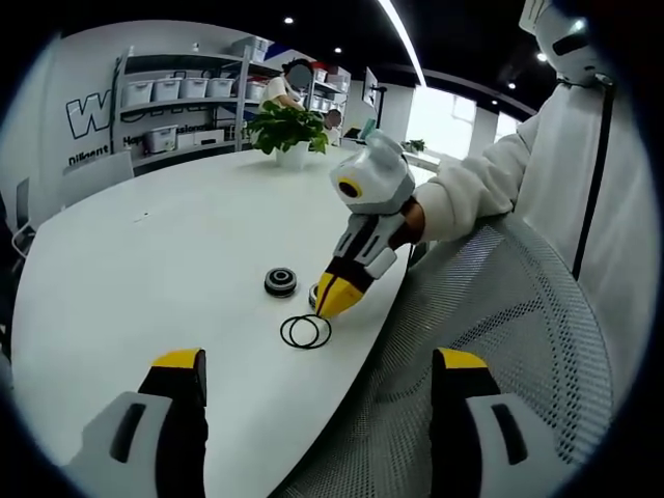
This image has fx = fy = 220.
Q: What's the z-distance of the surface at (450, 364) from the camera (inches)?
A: about 3.2 inches
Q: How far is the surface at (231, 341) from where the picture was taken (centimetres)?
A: about 21.4 centimetres
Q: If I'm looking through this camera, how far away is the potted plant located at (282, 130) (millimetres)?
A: about 783 millimetres
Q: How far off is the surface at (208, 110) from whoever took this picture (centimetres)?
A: about 217.8 centimetres
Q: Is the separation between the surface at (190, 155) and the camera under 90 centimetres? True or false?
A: false
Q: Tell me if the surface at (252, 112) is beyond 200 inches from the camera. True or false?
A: false
